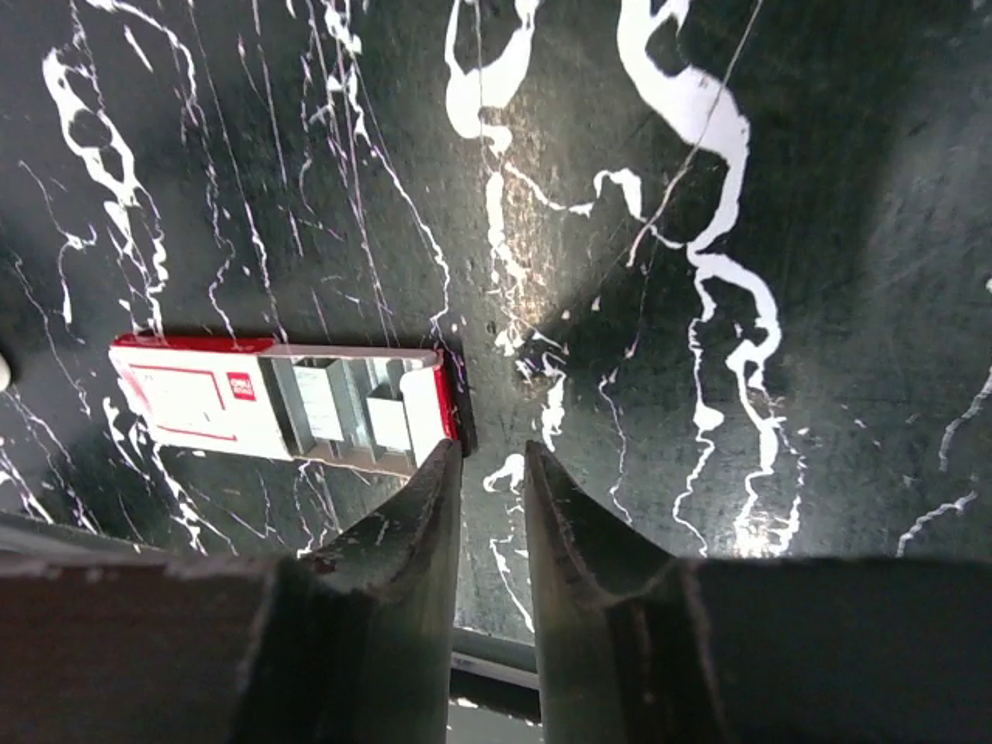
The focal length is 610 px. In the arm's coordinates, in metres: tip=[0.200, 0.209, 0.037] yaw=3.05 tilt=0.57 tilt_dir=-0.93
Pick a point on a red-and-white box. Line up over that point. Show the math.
Red-and-white box: pixel (208, 394)
Going straight down, the gripper lands at: (529, 413)
Error right in the picture ≈ -0.107 m
Error up in the picture ≈ -0.008 m, after correcting for the viewing angle (in raw pixels, the point is above the landing spot)
Picture right, in the arm's axes = (cos(yaw), sin(yaw)) = (cos(3.05), sin(3.05)) = (-0.996, 0.091)
Picture up, in the arm's axes = (-sin(yaw), cos(yaw)) = (-0.091, -0.996)
Move = error right * picture right + error up * picture up = -0.107 * (-0.996, 0.091) + (-0.008) * (-0.091, -0.996) = (0.107, -0.002) m
New position = tip + move = (0.200, 0.209) + (0.107, -0.002) = (0.307, 0.207) m
Length of the move = sqrt(0.107^2 + (-0.002)^2) = 0.107 m
Lined up before the move (within 0.02 m)? 0.107 >= 0.02, so no
